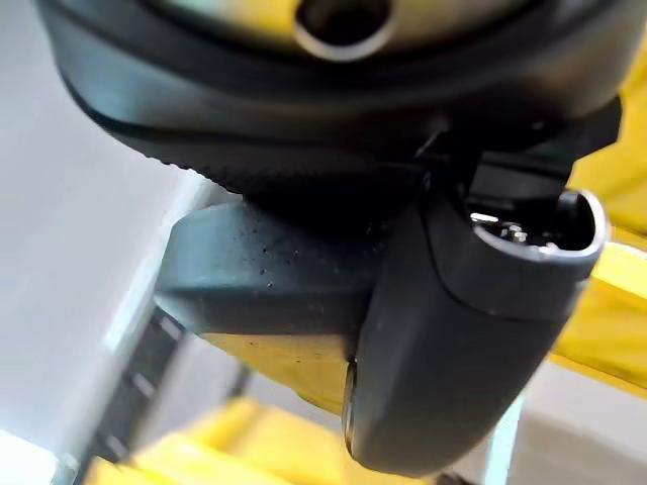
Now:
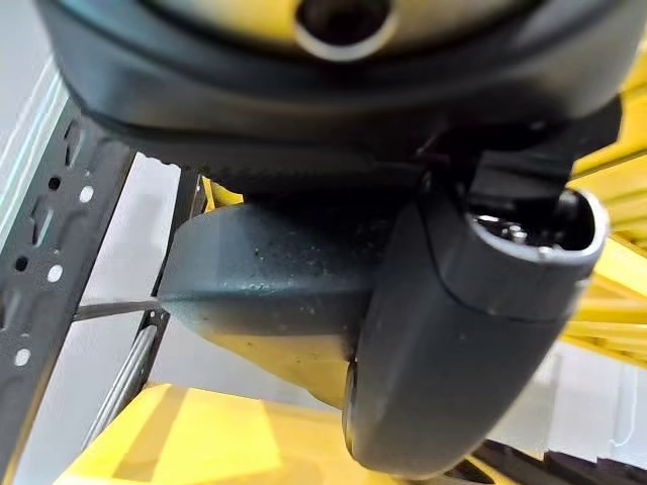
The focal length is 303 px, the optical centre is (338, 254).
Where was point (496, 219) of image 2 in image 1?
on the gripper
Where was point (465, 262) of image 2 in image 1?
on the gripper
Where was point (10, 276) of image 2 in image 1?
hidden
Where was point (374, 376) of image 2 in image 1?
on the gripper
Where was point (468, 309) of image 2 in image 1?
on the gripper
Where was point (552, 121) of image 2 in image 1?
on the gripper
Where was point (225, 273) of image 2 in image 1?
moved
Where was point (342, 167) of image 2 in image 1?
on the gripper
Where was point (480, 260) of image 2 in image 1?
on the gripper
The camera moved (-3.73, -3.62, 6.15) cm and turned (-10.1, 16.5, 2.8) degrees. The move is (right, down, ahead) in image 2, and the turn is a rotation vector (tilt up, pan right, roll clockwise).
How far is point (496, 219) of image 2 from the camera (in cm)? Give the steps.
Match in image 1: it moves with the camera, so can't triangulate
Depth by eye ~ 5.9 cm
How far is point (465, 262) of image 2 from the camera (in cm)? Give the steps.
Match in image 1: it moves with the camera, so can't triangulate
Depth by eye ~ 5.5 cm
